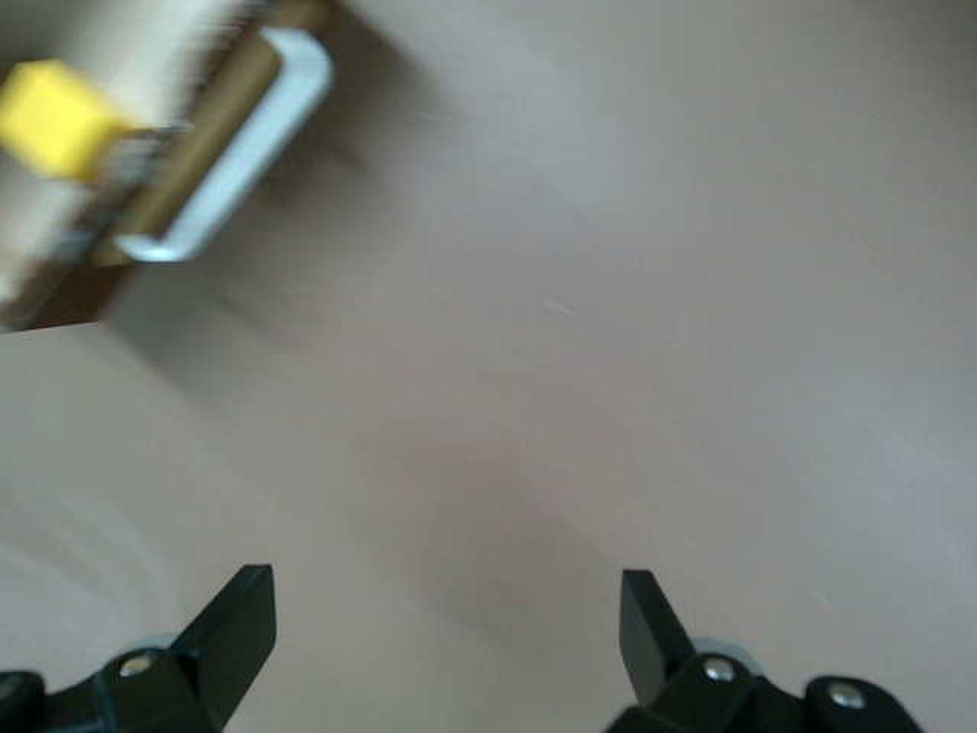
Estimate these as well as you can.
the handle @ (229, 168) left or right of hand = left
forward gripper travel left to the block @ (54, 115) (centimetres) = 21.1
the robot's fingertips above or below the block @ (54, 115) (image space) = below
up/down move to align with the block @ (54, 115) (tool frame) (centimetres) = 18.8 up
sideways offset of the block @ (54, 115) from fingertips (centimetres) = 24.8 to the left
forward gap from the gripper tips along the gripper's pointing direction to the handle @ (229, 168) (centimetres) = 22.3
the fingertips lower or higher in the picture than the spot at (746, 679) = higher
